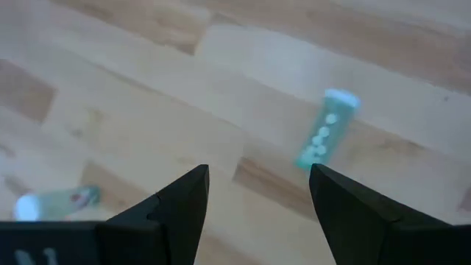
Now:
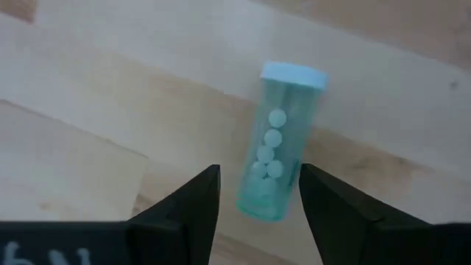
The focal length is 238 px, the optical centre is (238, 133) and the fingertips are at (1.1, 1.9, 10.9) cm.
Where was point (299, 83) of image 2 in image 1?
[344, 100]
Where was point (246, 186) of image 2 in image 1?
[302, 159]
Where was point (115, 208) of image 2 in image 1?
[223, 165]
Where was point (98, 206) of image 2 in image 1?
[214, 162]
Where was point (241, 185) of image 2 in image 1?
[299, 158]
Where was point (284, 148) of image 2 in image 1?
[329, 138]
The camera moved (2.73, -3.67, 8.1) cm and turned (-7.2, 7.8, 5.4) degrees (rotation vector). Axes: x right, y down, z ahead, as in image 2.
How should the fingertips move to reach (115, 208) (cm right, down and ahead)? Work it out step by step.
Match in image 1: (223, 165)
Lens distortion: small
With the camera's turn undone = (223, 165) rotated by (7.2, -7.8, -5.4) degrees = (192, 138)
Shift in x = 192 − 115 = 77 px
Pixels from centre = 192 − 238 = -46 px
Depth = (focal length × move right − pixels from centre × move ahead) / shift = (238 × 2.73 − (-46) × 8.1) / 77 = (649.74 − (-372.6)) / 77 = 1022.34 / 77 = 13.3 cm
Right of the camera = (x − centre x) × depth / focal length = (115 − 238) × 13.3 / 238 = -6.9 cm
Down from the camera = (y − centre y) × depth / focal length = (208 − 133) × 13.3 / 238 = 4.2 cm
From the fingertips = (right, down, depth) − fingertips = (-6.9, 4.2, 13.3) − (1.1, 1.9, 10.9) = (-8.0, 2.3, 2.4) cm
Between the fingers? no
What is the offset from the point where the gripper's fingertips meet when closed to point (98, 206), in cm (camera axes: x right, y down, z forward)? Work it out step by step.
Match in image 1: (214, 162)
Lens distortion: small
With the camera's turn undone = (214, 162) rotated by (7.2, -7.8, -5.4) degrees = (182, 136)
Shift in x = 182 − 98 = 84 px
Pixels from centre = 182 − 238 = -56 px
Depth = (focal length × move right − pixels from centre × move ahead) / shift = (238 × 2.73 − (-56) × 8.1) / 84 = (649.74 − (-453.6)) / 84 = 1103.34 / 84 = 13.1 cm
Right of the camera = (x − centre x) × depth / focal length = (98 − 238) × 13.1 / 238 = -7.7 cm
Down from the camera = (y − centre y) × depth / focal length = (206 − 133) × 13.1 / 238 = 4.0 cm
From the fingertips = (right, down, depth) − fingertips = (-7.7, 4.0, 13.1) − (1.1, 1.9, 10.9) = (-8.8, 2.1, 2.2) cm
Between the fingers? no
